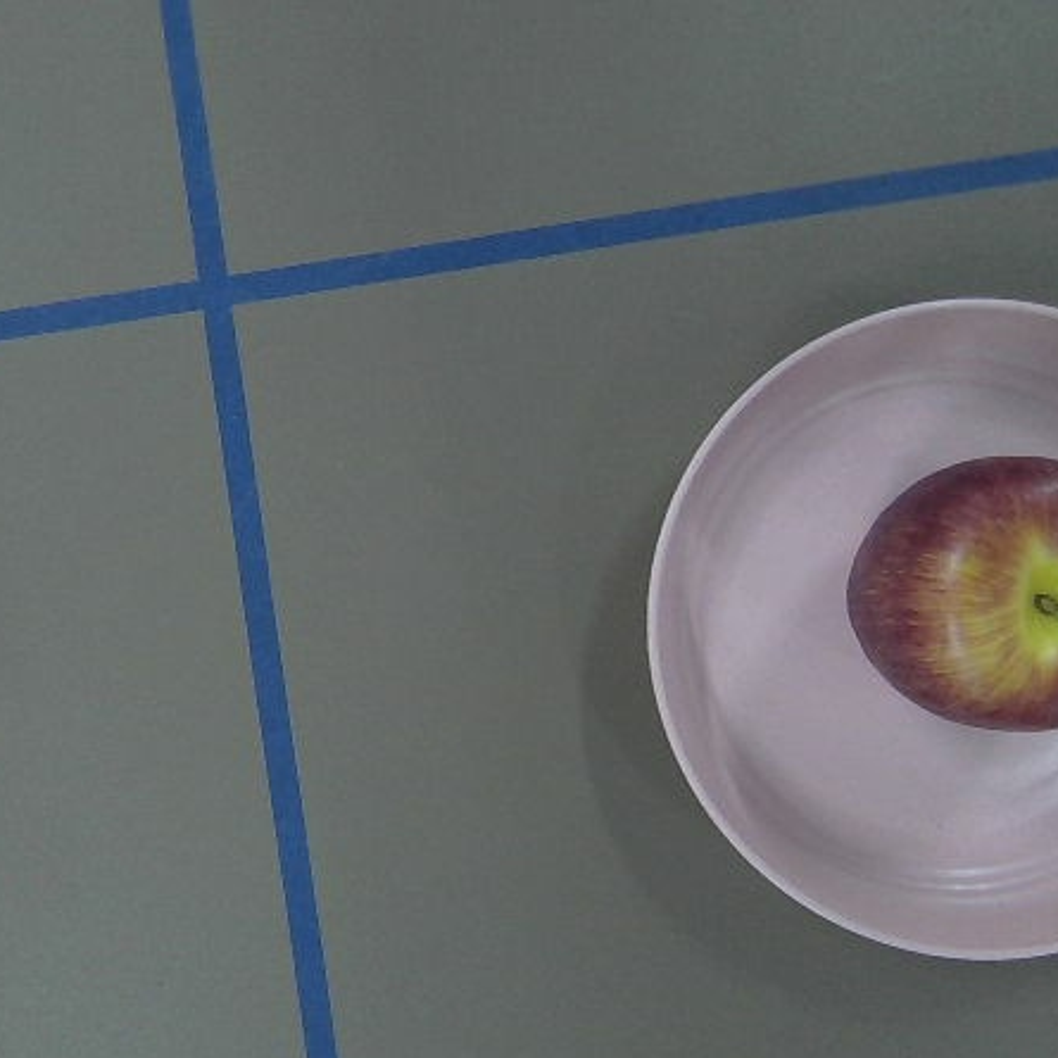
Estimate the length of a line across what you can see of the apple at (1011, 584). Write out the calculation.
Real span ≈ 7.3 cm
Edges: (1011, 457), (1011, 728)
Apparent span = 728 - 457 = 271 px
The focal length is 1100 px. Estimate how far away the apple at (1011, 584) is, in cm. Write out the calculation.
Depth = focal length · real span / apparent span = 1100 · 7.3 / 271 = 29.6 cm
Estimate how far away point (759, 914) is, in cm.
36.1
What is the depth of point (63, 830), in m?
0.373
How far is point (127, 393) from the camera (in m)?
0.376
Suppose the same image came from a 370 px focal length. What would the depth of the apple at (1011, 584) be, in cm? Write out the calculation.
Depth = focal length · real span / apparent span = 370 · 7.3 / 271 = 10.0 cm
